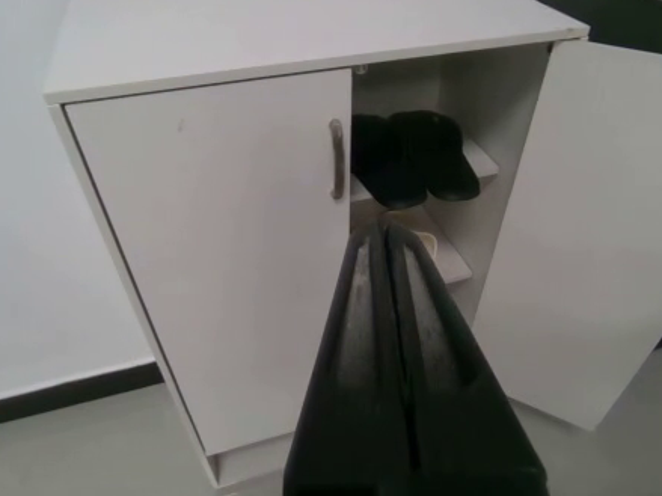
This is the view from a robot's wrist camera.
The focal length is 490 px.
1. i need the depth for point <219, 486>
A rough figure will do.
It's roughly 0.97 meters from the lens.
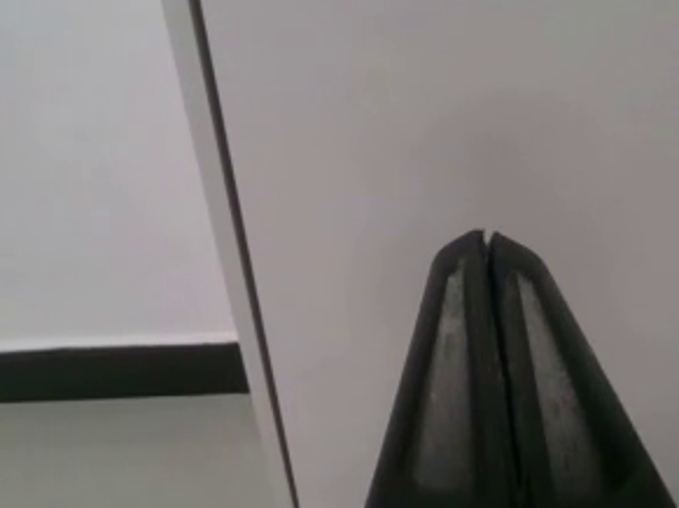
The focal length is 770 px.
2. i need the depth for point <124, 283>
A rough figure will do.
It's roughly 0.79 meters from the lens.
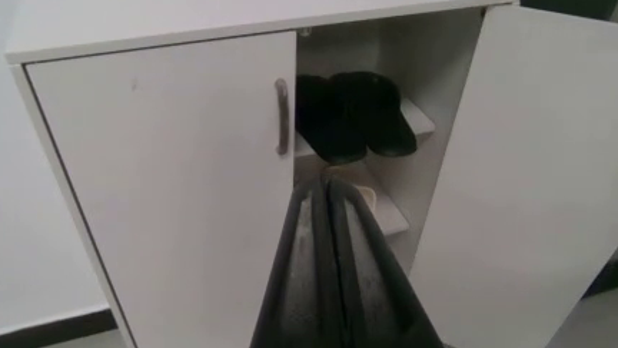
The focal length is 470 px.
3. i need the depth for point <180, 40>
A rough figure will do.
It's roughly 0.44 meters from the lens.
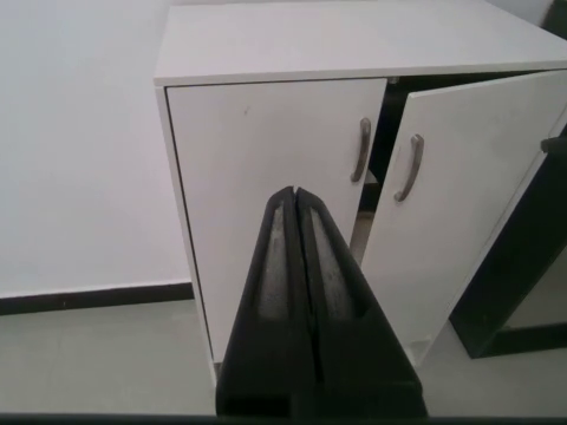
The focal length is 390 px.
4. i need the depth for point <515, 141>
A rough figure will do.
It's roughly 0.58 meters from the lens.
